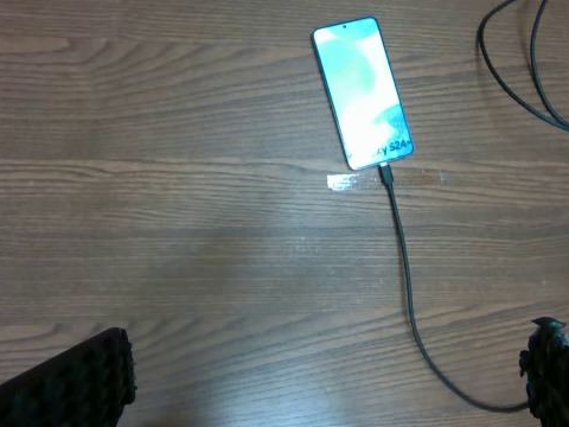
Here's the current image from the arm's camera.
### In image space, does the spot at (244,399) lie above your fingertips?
no

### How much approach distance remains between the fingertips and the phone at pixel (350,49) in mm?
378 mm

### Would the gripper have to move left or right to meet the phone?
right

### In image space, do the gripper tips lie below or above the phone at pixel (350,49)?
below

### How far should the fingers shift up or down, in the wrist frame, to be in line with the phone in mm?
up: 49 mm

